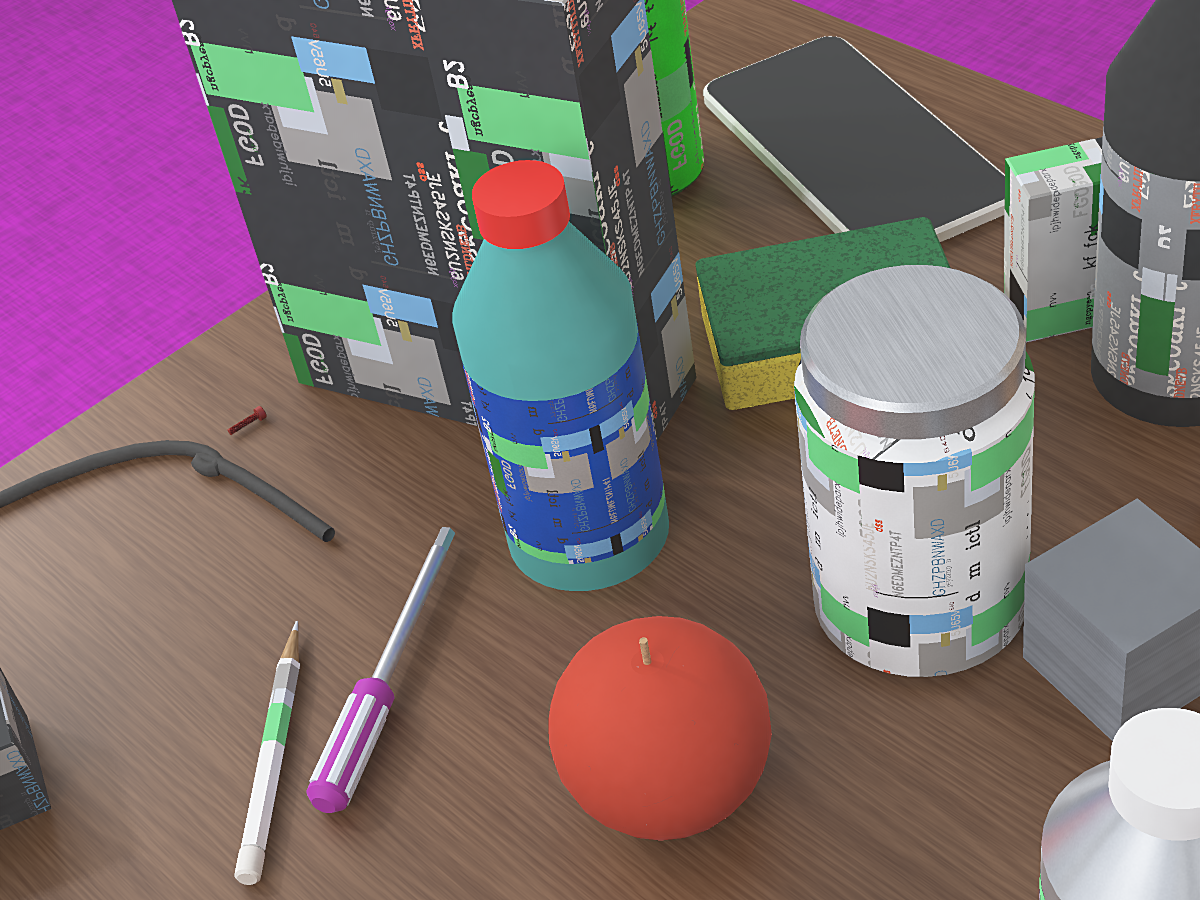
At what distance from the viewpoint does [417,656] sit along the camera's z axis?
27.25 inches

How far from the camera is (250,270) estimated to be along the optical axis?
6.460 ft

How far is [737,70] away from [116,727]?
43.6 centimetres

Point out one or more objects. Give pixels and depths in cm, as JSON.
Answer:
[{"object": "cube", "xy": [1117, 617], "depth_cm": 60.1}]

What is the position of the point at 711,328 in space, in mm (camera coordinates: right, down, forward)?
(44, -48, 758)

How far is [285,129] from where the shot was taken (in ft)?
2.306

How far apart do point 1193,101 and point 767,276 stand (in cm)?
19.6

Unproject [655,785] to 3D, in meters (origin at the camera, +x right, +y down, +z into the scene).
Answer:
(0.017, 0.101, 0.580)

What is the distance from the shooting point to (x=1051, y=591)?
2.016ft

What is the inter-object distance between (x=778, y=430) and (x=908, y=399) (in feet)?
0.603

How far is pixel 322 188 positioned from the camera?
716mm

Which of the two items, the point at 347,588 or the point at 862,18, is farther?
the point at 862,18

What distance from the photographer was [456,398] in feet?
2.521

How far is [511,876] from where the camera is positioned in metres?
0.619

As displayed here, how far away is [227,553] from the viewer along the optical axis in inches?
29.27

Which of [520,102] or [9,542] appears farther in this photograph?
[9,542]

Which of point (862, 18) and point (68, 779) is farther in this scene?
point (862, 18)

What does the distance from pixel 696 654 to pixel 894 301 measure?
0.414 feet
